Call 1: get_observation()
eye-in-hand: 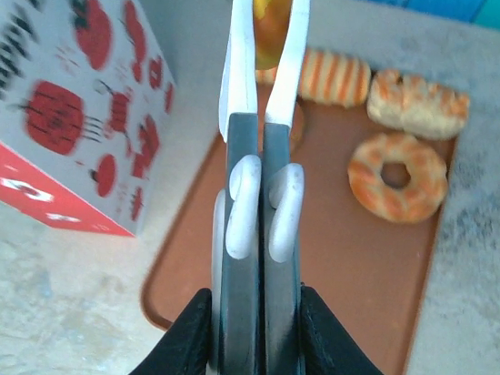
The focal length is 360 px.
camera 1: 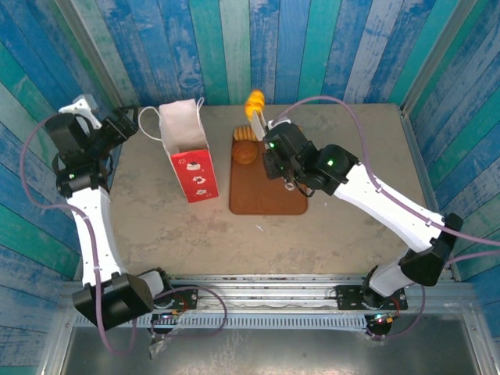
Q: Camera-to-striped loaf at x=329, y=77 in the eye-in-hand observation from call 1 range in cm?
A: 42.0
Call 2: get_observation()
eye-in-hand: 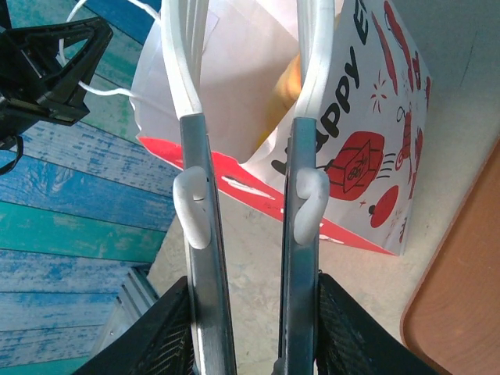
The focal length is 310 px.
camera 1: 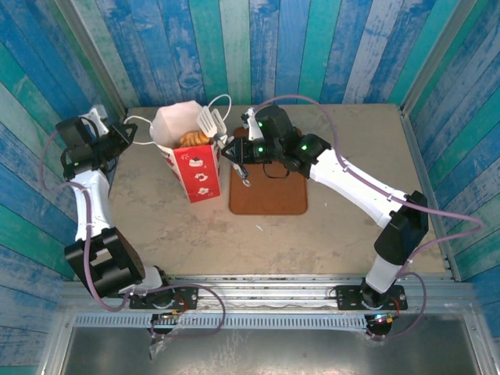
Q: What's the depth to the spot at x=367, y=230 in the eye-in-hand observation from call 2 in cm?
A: 25.3
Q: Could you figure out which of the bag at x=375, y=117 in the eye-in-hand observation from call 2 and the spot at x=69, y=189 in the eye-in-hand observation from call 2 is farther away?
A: spot at x=69, y=189 in the eye-in-hand observation from call 2
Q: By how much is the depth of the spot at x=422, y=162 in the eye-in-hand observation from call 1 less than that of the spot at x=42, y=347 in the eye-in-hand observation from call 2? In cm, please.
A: 21.6
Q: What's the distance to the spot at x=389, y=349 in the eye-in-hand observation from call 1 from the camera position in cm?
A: 34.4
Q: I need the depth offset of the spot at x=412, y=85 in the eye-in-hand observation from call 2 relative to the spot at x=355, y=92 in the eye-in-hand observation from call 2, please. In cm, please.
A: 8.5
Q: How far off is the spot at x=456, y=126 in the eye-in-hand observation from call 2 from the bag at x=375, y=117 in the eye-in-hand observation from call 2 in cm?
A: 15.6
